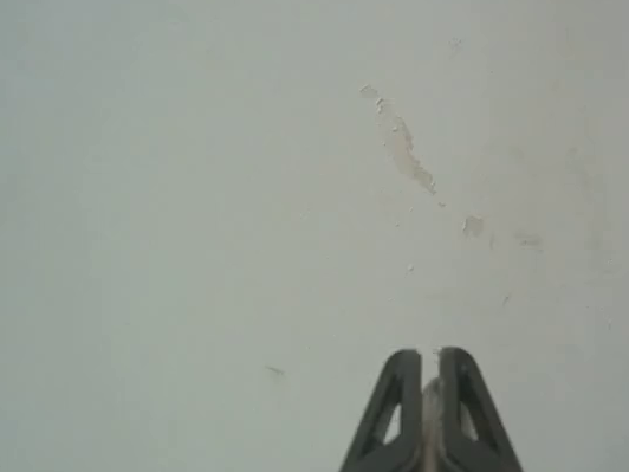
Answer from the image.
- I'm checking: point [330, 43] further than 20 centimetres from the camera? Write 1 for yes and 0 for no.
- 1
- Has point [30, 70] got more than 80 centimetres of space between it and the camera? Write 1 for yes and 0 for no.
- 0
- From this vantage point, how far off is point [588, 46] (centimetres)? Roughly is fine. Don't use digits.
- forty-two centimetres
- Checking: how far is point [27, 55] from my camera right now (centimetres)? Roughly is fine. Don't use digits.
- forty-two centimetres
- How far is point [530, 321] from where the picture was taken (centimetres)? Roughly is fine. Don't use digits.
- forty-two centimetres
